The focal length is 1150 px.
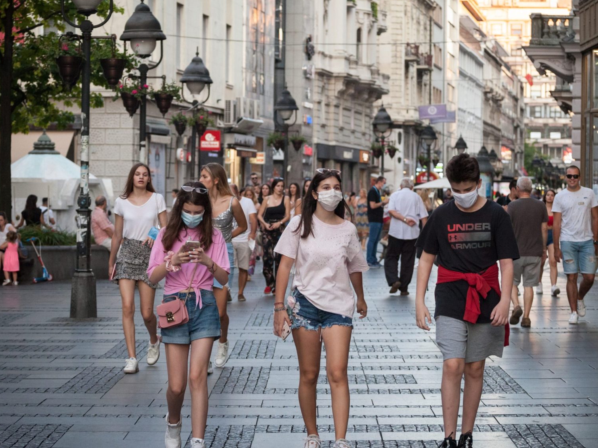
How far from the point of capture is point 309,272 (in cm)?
686

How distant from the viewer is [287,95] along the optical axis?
32.5 metres

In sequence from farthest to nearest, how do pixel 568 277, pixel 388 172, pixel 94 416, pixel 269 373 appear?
pixel 388 172 > pixel 568 277 > pixel 269 373 > pixel 94 416

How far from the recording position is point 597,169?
22.9 meters

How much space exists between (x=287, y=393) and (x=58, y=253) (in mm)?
13559

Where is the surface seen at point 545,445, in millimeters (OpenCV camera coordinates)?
(1558, 1404, 7229)

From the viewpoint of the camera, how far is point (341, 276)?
6.89 metres

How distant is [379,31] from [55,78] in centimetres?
4822

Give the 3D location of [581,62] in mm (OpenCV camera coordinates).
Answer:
(5797, -3308, 23325)

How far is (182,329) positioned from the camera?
22.5ft

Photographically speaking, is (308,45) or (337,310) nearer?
(337,310)

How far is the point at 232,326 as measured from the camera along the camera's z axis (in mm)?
13964

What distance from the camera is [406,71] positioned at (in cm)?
7962

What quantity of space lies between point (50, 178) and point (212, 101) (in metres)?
15.1

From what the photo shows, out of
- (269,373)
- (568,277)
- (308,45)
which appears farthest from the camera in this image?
(308,45)

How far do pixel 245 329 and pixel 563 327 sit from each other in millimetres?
3846

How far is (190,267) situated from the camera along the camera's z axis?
6998mm

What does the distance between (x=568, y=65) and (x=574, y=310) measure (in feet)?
59.7

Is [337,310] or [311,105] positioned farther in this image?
[311,105]

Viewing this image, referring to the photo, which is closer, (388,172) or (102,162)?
(102,162)

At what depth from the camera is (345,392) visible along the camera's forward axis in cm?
673

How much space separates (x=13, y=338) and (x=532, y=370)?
5.83 meters

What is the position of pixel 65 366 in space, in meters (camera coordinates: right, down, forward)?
(-2.16, 1.32, 10.67)
